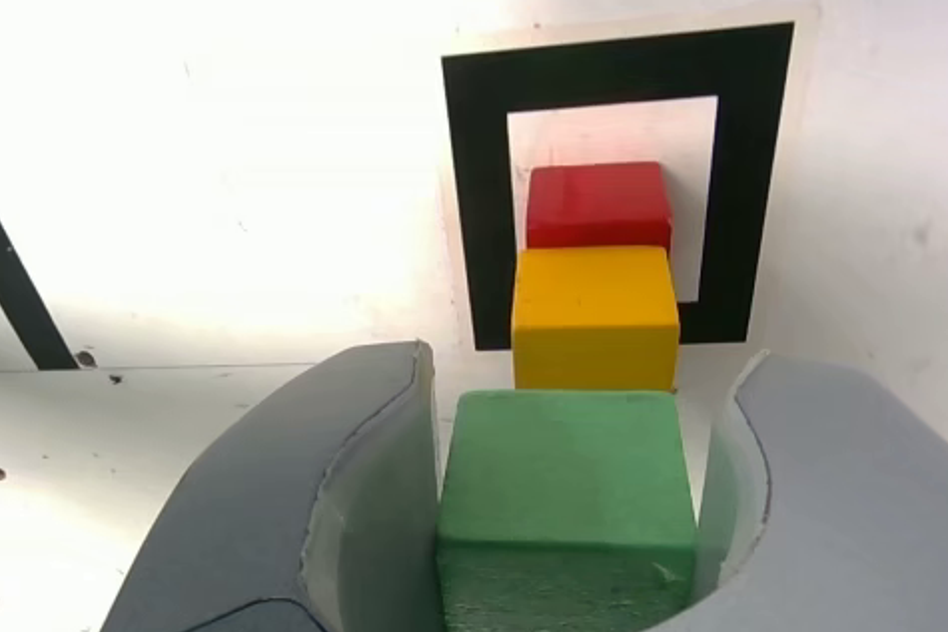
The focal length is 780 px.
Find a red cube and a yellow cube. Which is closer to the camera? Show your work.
Red cube: pixel (583, 206), depth: about 22.2 cm
Yellow cube: pixel (597, 312), depth: about 19.1 cm
Compare the depths: 19.1 < 22.2
Closer to the camera: yellow cube
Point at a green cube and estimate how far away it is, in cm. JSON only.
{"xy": [565, 549], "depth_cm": 10.9}
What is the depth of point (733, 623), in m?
0.063
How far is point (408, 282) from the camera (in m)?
0.280
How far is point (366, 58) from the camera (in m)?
0.231
